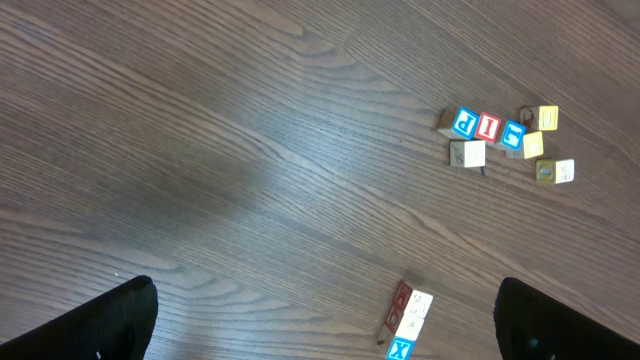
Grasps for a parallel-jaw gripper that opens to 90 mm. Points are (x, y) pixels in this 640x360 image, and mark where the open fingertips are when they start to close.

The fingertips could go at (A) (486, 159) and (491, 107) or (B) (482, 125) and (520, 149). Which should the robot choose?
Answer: A

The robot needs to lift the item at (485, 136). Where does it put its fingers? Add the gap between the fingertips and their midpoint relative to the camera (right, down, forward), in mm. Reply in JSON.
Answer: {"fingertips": [[488, 161], [495, 108]], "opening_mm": 68, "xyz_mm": [219, -59, 416]}

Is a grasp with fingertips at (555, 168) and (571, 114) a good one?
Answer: No

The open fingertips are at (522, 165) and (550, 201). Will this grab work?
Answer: No

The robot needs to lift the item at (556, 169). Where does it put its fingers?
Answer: [[533, 152], [561, 186]]

